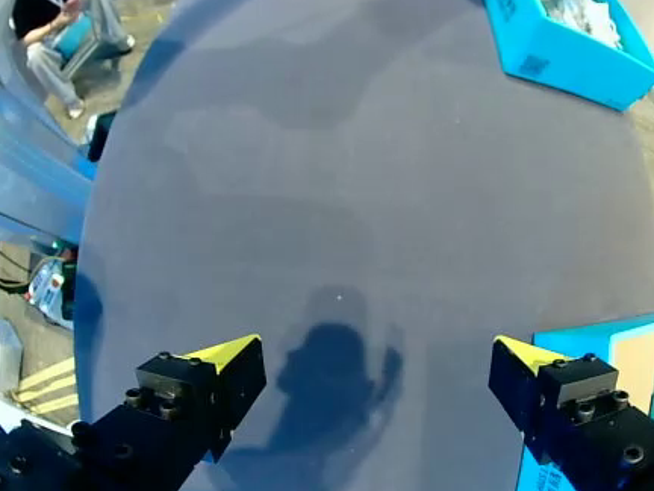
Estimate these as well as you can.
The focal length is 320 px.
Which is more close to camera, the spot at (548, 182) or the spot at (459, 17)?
the spot at (548, 182)

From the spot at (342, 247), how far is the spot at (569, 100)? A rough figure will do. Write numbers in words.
nineteen inches

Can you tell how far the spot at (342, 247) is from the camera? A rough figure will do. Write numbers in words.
fourteen inches

